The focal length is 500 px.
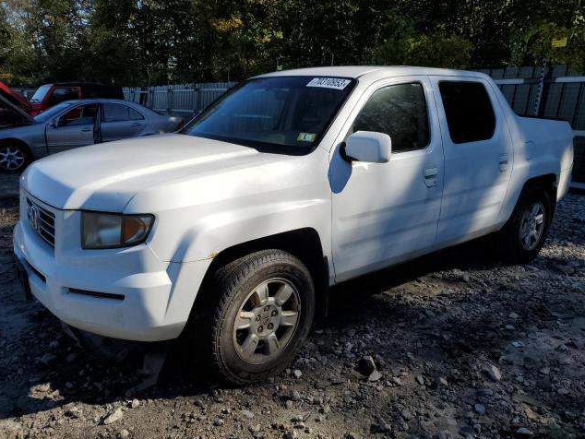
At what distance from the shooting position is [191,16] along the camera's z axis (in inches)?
912

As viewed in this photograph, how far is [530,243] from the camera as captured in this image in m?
4.93

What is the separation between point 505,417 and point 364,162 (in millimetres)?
1604

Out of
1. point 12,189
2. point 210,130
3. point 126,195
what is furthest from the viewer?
point 12,189

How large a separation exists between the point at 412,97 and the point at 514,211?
69.3 inches

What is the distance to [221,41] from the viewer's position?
61.8ft

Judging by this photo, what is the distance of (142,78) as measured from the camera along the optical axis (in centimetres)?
2948

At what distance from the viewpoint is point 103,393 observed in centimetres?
278

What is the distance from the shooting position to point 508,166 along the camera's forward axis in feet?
13.9

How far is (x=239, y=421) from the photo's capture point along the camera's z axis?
8.41 ft

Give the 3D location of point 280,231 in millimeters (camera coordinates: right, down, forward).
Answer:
(-67, 62, 2703)

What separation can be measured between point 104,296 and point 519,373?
244 cm

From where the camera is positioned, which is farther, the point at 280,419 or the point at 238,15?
the point at 238,15

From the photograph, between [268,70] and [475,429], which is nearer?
[475,429]

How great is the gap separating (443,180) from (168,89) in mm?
16810

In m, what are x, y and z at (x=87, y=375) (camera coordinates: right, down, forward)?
(-1.20, 0.91, 2.92)

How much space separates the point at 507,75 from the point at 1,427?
1010 cm

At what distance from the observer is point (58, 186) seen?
8.36 feet

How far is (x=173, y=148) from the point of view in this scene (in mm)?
3127

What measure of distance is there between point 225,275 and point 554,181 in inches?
148

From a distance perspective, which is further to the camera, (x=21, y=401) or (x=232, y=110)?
(x=232, y=110)

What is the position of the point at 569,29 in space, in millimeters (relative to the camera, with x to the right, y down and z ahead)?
(4869, -3331, 8805)

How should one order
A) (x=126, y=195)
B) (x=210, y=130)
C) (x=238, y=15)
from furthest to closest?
(x=238, y=15) → (x=210, y=130) → (x=126, y=195)
